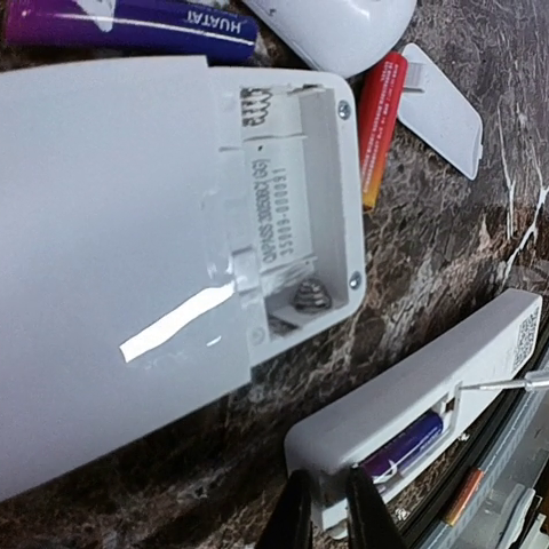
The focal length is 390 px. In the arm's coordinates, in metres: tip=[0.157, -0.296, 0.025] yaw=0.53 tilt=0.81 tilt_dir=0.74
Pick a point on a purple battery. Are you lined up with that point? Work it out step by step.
Purple battery: at (395, 456)
Spot straight below the gripper: (330, 484)
Offset right in the image ≈ 0.021 m
Offset up in the image ≈ -0.002 m
Image right, in the arm's axes = (cos(yaw), sin(yaw)) = (cos(0.53), sin(0.53)) = (0.863, 0.506)
Image up, in the arm's axes = (-sin(yaw), cos(yaw)) = (-0.506, 0.863)
Move = offset right * image right + offset up * image up = 0.021 * (0.863, 0.506) + (-0.002) * (-0.506, 0.863) = (0.019, 0.009) m
Target = tip + move = (0.157, -0.296) + (0.019, 0.009) = (0.176, -0.287) m
Distance to move = sqrt(0.019^2 + 0.009^2) = 0.021 m
Lined up (within 0.02 m)? 0.021 >= 0.02, so no
